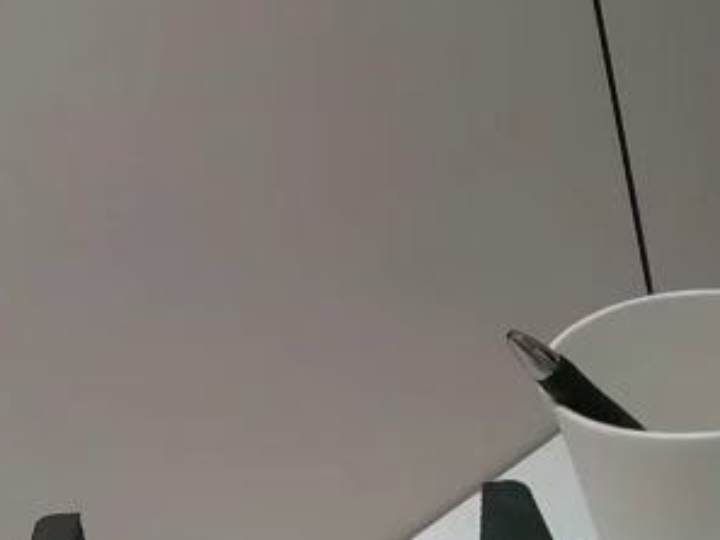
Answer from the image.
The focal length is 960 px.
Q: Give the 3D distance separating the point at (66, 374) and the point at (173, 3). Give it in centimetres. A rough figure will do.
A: 14 centimetres
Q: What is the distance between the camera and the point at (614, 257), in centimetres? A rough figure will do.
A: 49 centimetres
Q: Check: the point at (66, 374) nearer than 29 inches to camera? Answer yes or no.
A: Yes
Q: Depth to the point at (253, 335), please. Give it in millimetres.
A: 372 millimetres
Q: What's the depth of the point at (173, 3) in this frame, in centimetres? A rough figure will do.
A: 33 centimetres
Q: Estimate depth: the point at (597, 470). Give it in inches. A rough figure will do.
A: 12 inches
